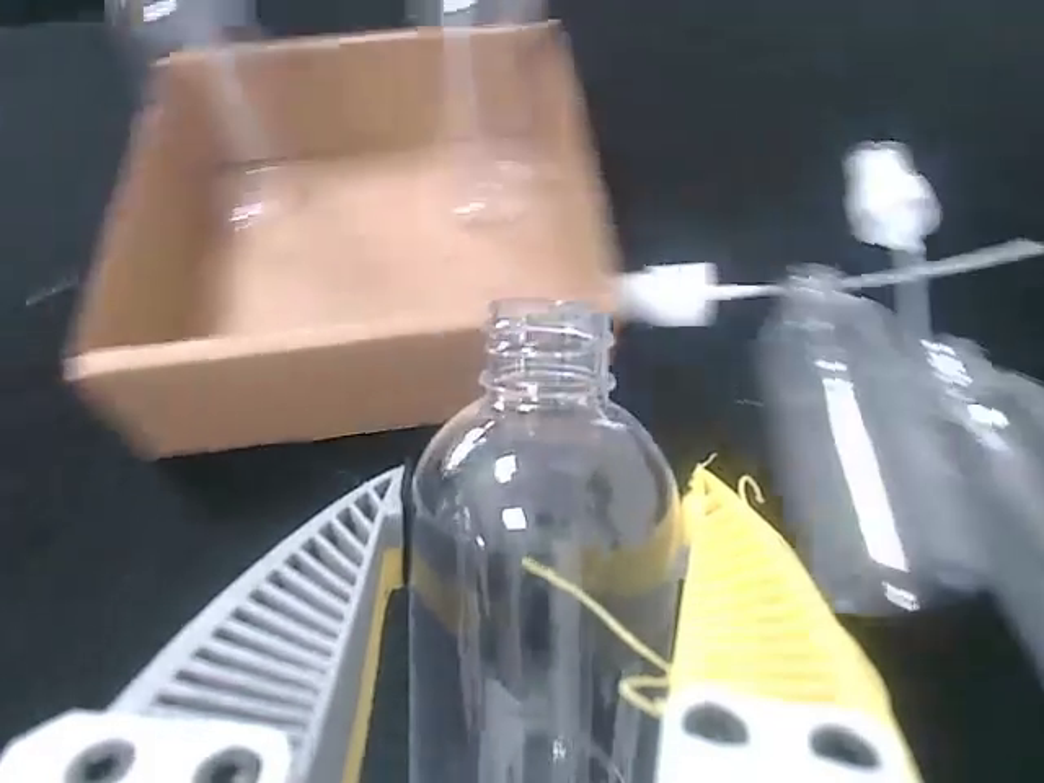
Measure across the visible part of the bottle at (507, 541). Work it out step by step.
Physical size ≈ 4.0 cm
Edges: (411, 541), (682, 541)
Apparent size = 682 − 411 = 271 px
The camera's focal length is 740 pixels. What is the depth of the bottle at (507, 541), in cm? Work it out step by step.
Distance = focal length × physical size / apparent size = 740 × 4.0 / 271 = 10.9 cm
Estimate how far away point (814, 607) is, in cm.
9.2
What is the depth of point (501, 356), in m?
0.111
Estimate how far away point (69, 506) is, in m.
0.255
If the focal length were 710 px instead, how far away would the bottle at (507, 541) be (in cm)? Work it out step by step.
Distance = focal length × physical size / apparent size = 710 × 4.0 / 271 = 10.5 cm
